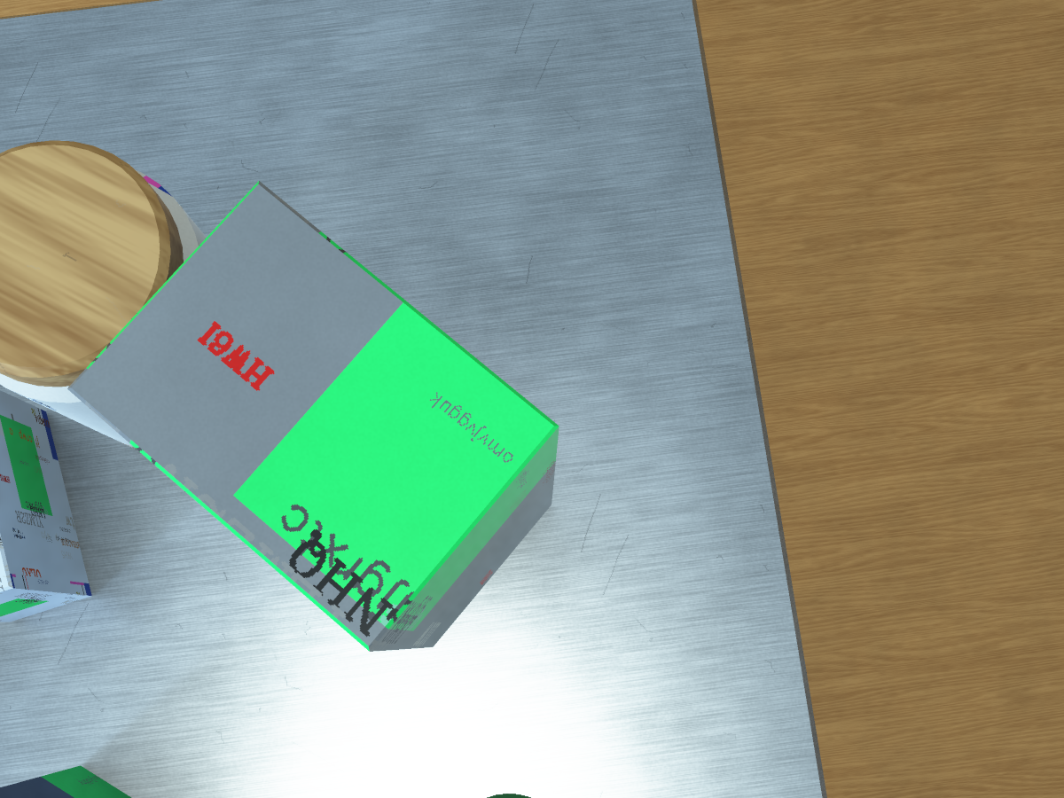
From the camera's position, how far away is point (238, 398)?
10.43 inches

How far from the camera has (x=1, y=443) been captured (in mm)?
376

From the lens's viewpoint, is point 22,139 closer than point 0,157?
No

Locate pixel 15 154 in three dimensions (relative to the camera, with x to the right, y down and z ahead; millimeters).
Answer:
(-125, -59, 297)

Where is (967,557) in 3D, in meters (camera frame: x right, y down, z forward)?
(0.379, 0.138, 1.070)

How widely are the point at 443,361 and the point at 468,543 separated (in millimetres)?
42

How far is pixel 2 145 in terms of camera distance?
1.459ft

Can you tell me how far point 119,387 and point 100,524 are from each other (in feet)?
0.56

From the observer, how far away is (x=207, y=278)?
0.27 metres

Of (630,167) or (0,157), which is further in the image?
(630,167)

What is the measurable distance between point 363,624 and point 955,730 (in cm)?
91.0

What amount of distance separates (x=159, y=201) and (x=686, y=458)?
0.661 ft

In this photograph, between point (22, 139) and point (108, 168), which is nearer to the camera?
point (108, 168)

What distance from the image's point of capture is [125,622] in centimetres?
41.2

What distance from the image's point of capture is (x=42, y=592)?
0.37 meters

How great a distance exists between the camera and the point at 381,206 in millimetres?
440

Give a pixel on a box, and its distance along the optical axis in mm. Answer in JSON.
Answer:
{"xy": [328, 426], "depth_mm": 264}

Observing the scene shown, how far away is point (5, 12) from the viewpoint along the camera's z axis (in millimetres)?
1173
